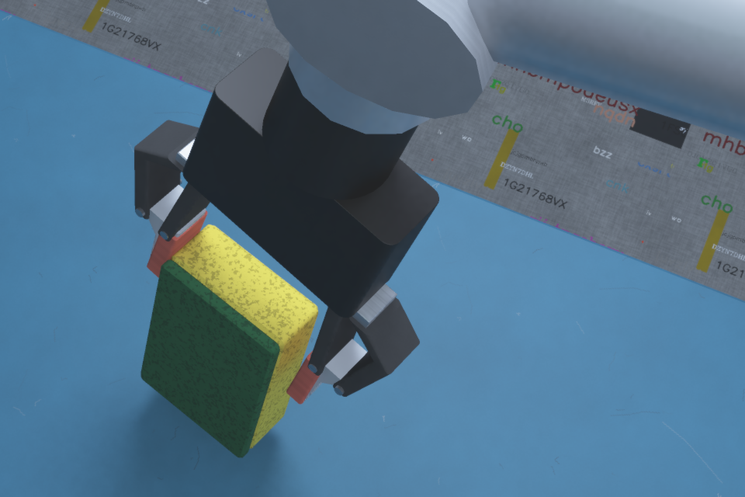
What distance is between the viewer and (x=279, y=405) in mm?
845

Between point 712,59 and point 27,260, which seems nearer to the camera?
point 712,59

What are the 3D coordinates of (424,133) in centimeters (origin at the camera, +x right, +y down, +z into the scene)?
(5.7, -12.7, 193.6)

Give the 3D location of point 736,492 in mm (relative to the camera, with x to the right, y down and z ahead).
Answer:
(181, 121, 872)

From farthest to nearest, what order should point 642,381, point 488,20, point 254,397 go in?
point 642,381 → point 254,397 → point 488,20

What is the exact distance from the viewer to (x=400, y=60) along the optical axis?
564 mm

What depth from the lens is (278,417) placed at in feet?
2.821

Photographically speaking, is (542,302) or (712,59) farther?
(542,302)

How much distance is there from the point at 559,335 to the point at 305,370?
0.183 meters

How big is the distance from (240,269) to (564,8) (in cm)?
30.9

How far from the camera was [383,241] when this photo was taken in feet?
2.187

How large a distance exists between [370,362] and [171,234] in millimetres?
108

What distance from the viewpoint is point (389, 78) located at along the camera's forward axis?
578mm

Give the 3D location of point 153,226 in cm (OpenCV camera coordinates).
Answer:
(-9.8, -1.0, 78.3)

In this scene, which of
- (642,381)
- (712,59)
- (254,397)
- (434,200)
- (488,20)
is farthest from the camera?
(642,381)

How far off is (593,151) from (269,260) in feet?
3.473

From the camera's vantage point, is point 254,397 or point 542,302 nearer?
point 254,397

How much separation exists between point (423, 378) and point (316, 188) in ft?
0.837

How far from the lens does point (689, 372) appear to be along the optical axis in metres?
0.898

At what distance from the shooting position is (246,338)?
776 mm

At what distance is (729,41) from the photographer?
1.583 ft

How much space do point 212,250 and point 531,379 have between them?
0.196 meters

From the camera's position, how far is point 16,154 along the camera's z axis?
94.3 cm
